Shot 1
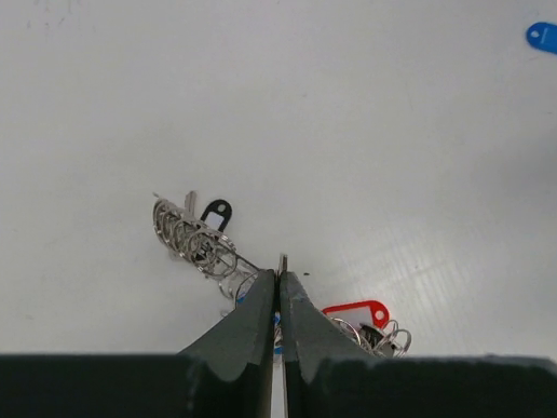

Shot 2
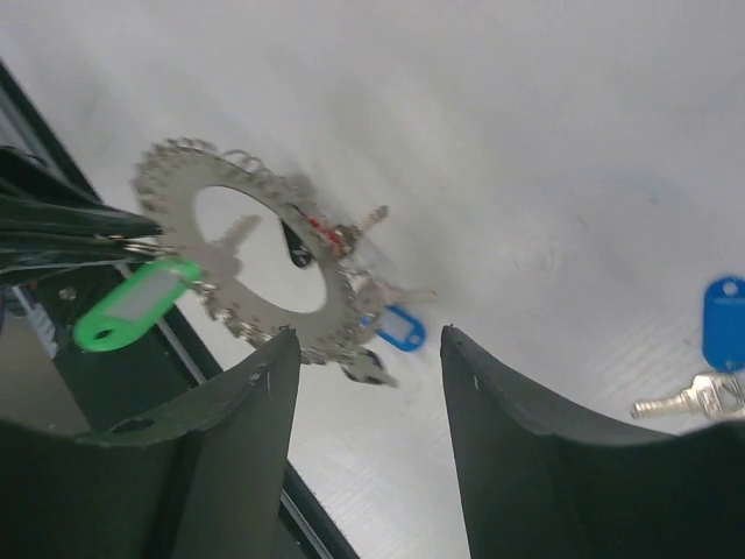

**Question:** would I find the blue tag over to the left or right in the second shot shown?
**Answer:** Right

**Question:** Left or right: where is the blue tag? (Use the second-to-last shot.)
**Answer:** Right

